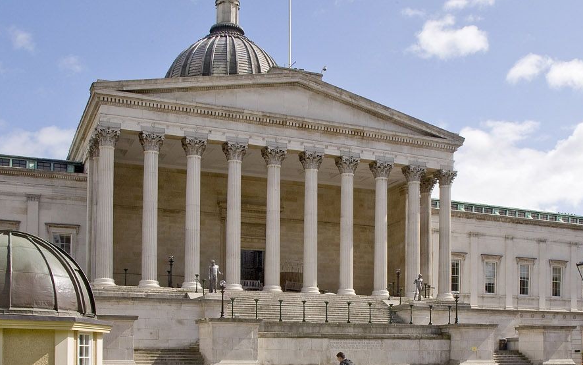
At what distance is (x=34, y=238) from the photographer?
20798mm

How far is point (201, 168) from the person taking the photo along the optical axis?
2093 inches

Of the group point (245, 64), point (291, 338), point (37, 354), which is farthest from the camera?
point (245, 64)

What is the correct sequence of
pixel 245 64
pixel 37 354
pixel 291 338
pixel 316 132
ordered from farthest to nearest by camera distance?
pixel 245 64, pixel 316 132, pixel 291 338, pixel 37 354

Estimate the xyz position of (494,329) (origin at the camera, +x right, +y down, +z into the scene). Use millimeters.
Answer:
(9647, 6994, 42010)

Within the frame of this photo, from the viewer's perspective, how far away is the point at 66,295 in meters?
20.1

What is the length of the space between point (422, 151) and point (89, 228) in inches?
771

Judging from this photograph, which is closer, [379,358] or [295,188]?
[379,358]

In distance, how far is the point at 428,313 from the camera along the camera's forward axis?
47078 millimetres

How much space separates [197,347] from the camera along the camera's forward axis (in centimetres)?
3959

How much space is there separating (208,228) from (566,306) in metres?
28.5

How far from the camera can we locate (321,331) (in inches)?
1545

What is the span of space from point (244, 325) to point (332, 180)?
21.9 metres

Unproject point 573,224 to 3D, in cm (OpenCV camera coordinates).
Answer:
(2087, 309, 6560)

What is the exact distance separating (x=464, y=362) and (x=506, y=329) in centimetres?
708

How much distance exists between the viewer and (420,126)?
1999 inches

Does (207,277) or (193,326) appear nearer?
(193,326)

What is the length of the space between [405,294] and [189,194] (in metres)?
14.3

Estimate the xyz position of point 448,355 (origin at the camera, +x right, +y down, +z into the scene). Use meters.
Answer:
(7.44, 8.20, 41.85)

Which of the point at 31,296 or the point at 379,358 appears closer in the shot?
the point at 31,296

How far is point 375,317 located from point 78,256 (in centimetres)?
1719

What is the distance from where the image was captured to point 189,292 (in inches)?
1690

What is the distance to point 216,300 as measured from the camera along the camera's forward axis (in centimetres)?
4171
